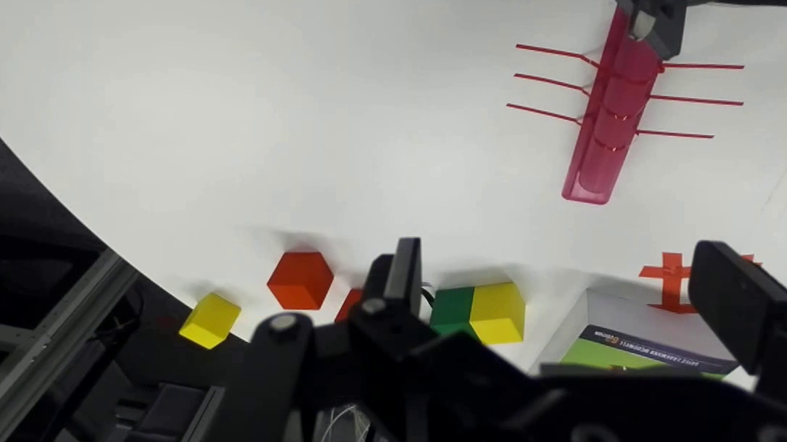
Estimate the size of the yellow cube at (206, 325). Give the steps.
Real size ≈ 6.8 cm
Edge pixels: (197, 343), (223, 298)
Apparent size = sqrt((223 - 197)^2 + (343 - 298)^2) = 52 px
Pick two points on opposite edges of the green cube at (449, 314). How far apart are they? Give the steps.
Real size ≈ 4.7 cm
Edge pixels: (431, 316), (470, 313)
Apparent size = sqrt((470 - 431)^2 + (316 - 313)^2) = 39 px
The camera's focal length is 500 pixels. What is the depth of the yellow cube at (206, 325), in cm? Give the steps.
Distance from the camera = focal length * real size / apparent size = 500 * 6.8 / 52 = 65.4 cm
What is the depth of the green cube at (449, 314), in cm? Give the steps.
Distance from the camera = focal length * real size / apparent size = 500 * 4.7 / 39 = 60.3 cm
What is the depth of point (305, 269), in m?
0.57
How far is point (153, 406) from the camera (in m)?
2.52
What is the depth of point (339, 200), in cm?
52.2
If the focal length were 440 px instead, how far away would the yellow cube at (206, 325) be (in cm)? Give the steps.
Distance from the camera = focal length * real size / apparent size = 440 * 6.8 / 52 = 57.5 cm
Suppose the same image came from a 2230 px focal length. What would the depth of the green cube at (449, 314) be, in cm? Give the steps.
Distance from the camera = focal length * real size / apparent size = 2230 * 4.7 / 39 = 268.7 cm
